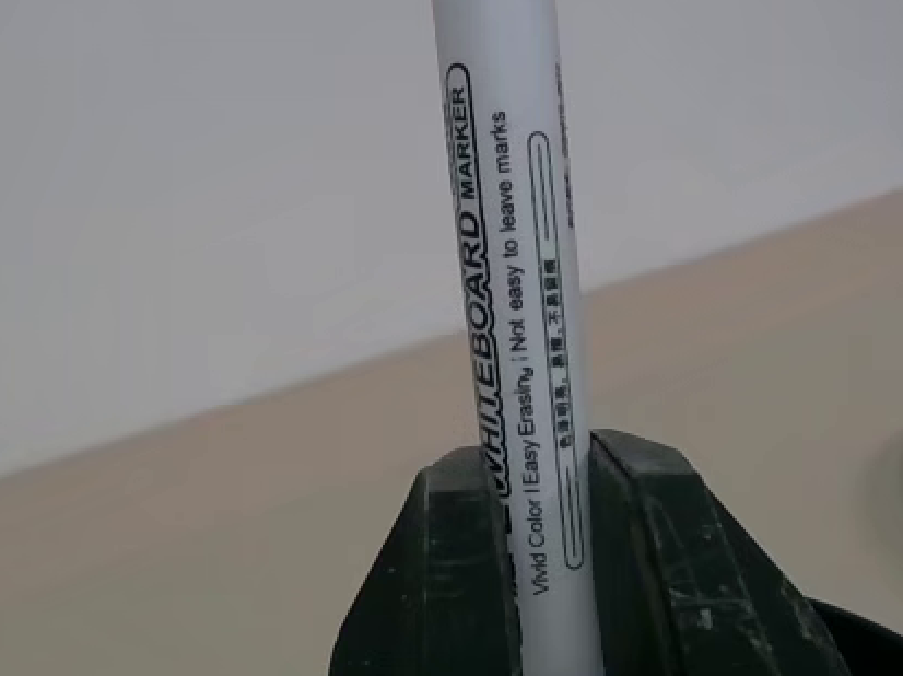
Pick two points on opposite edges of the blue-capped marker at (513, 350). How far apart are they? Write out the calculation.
True size ≈ 1.1 cm
Endpoints: (474, 354), (580, 345)
Apparent size = √((580 - 474)² + (354 - 345)²) = 106 px
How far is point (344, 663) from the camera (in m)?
0.06
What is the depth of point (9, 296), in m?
0.51
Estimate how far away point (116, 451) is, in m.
0.55
